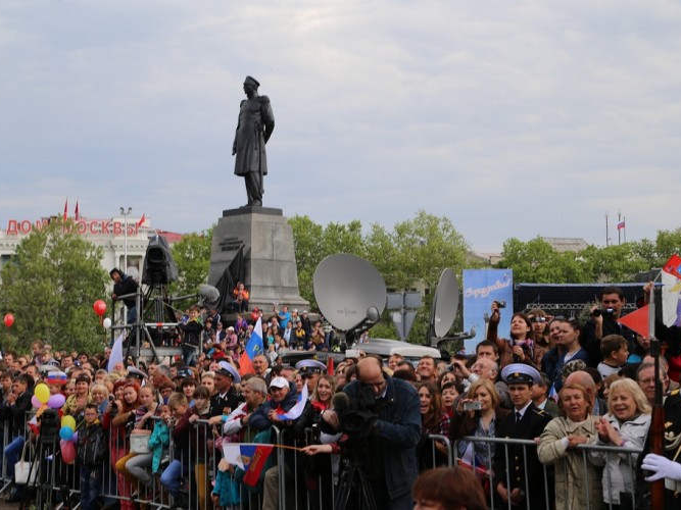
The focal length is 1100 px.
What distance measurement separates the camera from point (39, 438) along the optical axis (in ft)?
41.0

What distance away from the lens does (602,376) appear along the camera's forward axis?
8.78 m

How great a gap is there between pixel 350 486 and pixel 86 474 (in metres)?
5.17

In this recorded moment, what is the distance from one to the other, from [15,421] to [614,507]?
9121 millimetres

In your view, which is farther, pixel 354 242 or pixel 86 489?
pixel 354 242

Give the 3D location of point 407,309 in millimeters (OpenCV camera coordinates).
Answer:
(1167, 946, 18991)

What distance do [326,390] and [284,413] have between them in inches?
18.2

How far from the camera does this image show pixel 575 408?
22.7 ft

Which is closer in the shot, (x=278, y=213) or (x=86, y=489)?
(x=86, y=489)

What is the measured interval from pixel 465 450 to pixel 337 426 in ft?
3.03

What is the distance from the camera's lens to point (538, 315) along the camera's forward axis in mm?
13184

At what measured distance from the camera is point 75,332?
7403 centimetres

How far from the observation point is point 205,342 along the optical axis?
2285 centimetres

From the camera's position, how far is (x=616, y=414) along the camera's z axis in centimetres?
676

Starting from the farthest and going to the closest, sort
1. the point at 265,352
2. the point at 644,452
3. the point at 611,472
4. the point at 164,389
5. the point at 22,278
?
the point at 22,278 > the point at 265,352 > the point at 164,389 > the point at 611,472 > the point at 644,452

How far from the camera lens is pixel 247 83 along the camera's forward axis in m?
27.2

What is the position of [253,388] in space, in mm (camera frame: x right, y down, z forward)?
(-744, 1142, 9387)

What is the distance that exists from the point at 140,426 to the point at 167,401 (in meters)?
0.40

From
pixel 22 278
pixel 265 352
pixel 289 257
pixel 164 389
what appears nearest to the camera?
pixel 164 389

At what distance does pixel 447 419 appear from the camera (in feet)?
26.7

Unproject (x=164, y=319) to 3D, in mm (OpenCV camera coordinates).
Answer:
(-3520, 1300, 21951)

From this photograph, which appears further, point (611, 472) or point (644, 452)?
point (611, 472)

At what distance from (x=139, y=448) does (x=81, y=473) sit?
1294mm
